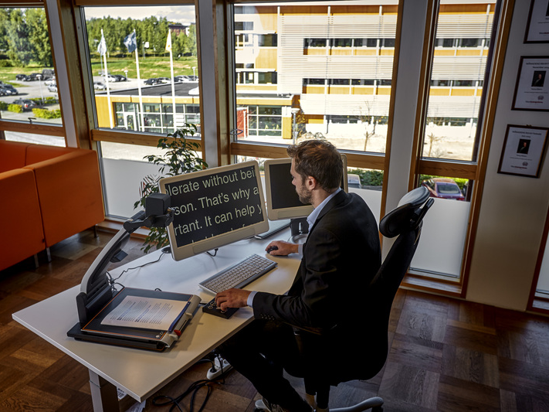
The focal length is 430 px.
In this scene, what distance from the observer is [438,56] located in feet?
10.2

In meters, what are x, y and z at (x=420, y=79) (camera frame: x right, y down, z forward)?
(1.03, -0.90, 3.05)

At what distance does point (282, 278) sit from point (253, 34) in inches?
92.6

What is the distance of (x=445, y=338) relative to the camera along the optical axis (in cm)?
295

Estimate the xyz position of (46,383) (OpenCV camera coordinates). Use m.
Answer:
(-1.34, 1.04, 2.54)

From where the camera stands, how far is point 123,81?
4276 mm

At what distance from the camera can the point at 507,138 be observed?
2960mm

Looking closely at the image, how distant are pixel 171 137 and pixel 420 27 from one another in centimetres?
233

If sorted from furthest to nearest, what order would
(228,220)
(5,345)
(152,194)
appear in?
(5,345), (228,220), (152,194)

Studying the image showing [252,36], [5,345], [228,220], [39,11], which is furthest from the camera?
[39,11]

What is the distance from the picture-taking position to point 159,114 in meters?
4.18

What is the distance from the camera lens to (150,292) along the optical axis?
6.05 feet

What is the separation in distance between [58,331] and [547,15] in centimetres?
318

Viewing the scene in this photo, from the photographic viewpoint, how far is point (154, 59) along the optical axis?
4050mm

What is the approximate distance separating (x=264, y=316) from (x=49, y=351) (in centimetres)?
184

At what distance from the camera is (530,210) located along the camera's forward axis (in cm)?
303

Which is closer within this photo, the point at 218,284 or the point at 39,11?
the point at 218,284

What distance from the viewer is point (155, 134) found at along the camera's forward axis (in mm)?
4194

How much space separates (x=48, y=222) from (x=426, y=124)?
3.34m

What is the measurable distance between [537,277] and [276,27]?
9.10ft

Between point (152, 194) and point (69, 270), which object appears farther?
point (69, 270)

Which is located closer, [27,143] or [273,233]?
[273,233]

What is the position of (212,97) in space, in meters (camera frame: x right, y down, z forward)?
(-0.54, -0.94, 3.73)
